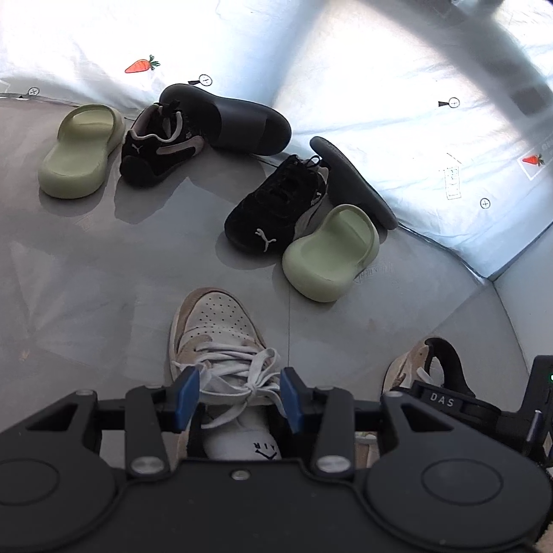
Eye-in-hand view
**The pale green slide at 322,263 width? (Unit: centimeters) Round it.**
9 cm.

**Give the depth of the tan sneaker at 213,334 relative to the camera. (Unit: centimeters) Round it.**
26 cm.

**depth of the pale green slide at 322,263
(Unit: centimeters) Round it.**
42 cm.

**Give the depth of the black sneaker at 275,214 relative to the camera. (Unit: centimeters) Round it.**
42 cm.

